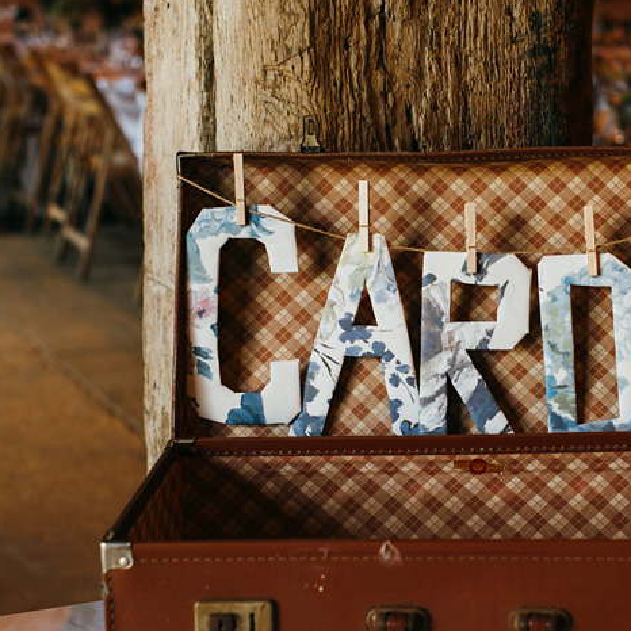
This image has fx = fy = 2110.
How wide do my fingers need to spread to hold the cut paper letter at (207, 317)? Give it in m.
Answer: 0.11
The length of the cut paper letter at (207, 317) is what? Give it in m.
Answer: 0.20
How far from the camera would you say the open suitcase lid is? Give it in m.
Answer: 1.93
